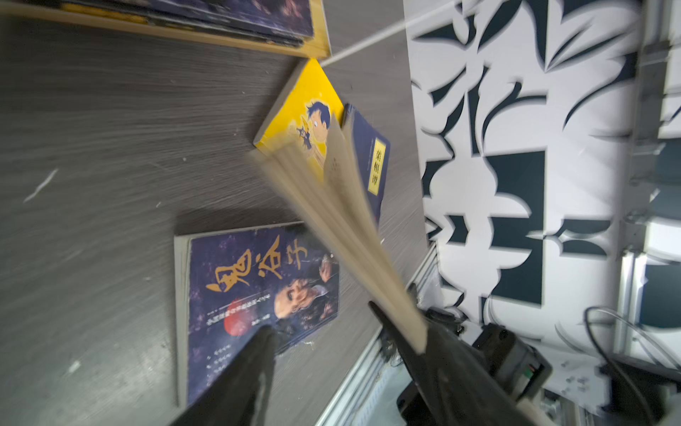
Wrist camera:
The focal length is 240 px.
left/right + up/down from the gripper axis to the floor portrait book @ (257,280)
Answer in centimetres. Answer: 9.5 cm left, 9.5 cm down.
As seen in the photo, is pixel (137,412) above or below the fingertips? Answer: Below.
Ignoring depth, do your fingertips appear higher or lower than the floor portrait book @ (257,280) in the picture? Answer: Lower.
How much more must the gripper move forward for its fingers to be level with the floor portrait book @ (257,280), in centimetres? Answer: 13.2 cm.
